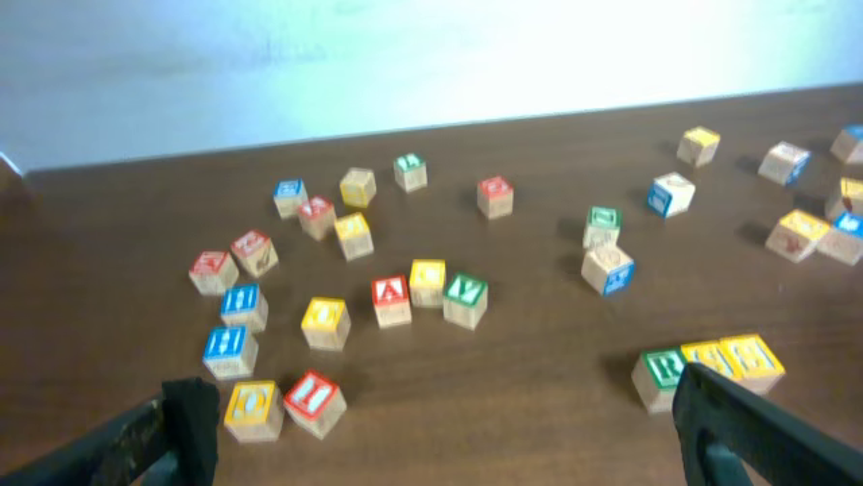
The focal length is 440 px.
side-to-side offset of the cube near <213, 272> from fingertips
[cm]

Roughly 20.7 cm left.

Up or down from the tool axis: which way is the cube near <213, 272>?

To aim directly at the cube near <213, 272>, the end effector must shift, in its own frame, down.

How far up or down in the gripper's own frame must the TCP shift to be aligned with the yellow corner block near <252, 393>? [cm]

The gripper's vertical error to the yellow corner block near <252, 393>, expressed in its own frame, is 16.6 cm down.

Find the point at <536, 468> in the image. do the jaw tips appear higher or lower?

In the image, the jaw tips appear higher than the point at <536, 468>.

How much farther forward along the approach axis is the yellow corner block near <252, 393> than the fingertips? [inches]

The yellow corner block near <252, 393> is 6.6 in ahead.

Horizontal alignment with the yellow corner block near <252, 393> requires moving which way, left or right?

left

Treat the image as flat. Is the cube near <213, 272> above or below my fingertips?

The cube near <213, 272> appears above the fingertips in the image.

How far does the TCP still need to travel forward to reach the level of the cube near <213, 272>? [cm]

Around 28.9 cm to go.

